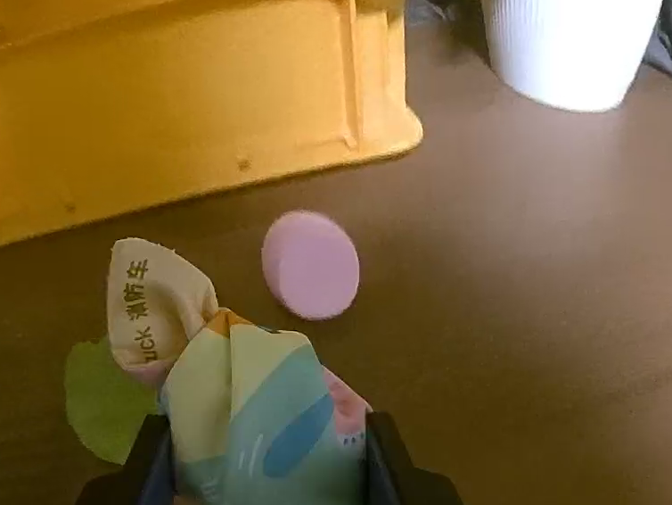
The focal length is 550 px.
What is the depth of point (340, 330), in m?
0.220
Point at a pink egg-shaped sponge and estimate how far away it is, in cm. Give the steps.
Pixel: (309, 258)
Edge pixels: (311, 211), (311, 319)
Size in pixels = 319 - 211 = 108 px
Real size ~ 4.3 cm
Depth = focal length * real size / size in pixels = 550 * 4.3 / 108 = 21.9 cm
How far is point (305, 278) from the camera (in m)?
0.209
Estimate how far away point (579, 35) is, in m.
0.268
